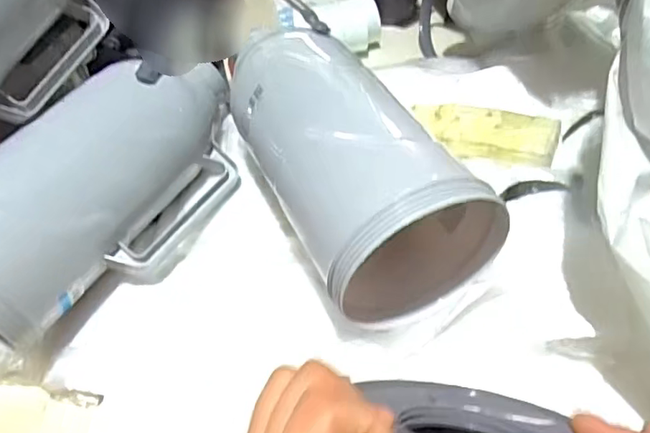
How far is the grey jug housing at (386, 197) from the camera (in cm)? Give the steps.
Endpoints: (238, 56), (466, 284)
Physical size ~ 30.2 cm
Size in the image = sqrt((466 - 238)**2 + (284 - 56)**2) = 322 px
Focal length ~ 570 px
Depth = focal length * physical size / size in the image = 570 * 30.2 / 322 = 53.5 cm
